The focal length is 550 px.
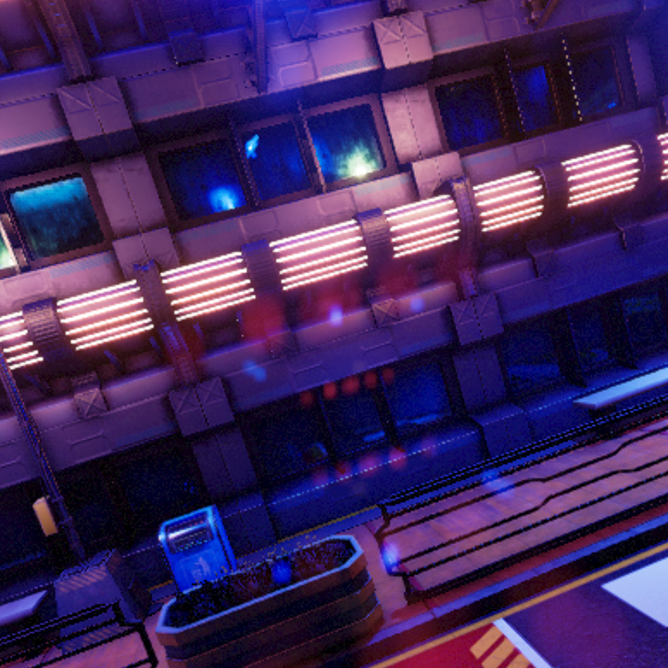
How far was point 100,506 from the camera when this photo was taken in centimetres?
949

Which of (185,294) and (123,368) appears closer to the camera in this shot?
(185,294)

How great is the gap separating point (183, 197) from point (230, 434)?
411cm

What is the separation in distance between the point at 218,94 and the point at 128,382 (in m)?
4.77

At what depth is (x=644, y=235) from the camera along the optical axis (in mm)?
10627

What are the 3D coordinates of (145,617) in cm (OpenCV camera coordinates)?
(-276, 417, 768)

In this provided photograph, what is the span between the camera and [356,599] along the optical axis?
5.34 meters

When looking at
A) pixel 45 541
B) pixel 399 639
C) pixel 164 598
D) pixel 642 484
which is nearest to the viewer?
pixel 399 639

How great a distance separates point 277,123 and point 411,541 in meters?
7.28

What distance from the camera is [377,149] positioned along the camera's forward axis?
10616mm

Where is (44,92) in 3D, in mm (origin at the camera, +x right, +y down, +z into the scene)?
(-4267, -3467, 9062)

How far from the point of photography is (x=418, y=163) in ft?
32.3

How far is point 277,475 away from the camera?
10.00 metres

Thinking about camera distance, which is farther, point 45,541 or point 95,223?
point 95,223

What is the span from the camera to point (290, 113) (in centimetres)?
1021

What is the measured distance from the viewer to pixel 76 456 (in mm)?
8813

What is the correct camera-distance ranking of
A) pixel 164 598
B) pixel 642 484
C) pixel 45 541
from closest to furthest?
pixel 642 484
pixel 164 598
pixel 45 541

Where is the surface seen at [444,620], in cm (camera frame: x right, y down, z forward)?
(117, 303, 539)

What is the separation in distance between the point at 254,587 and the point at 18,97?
26.1 feet

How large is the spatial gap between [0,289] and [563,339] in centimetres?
978

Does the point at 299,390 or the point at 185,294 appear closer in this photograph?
the point at 185,294

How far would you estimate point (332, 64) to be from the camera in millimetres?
9815

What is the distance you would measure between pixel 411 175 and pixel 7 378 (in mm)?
7007
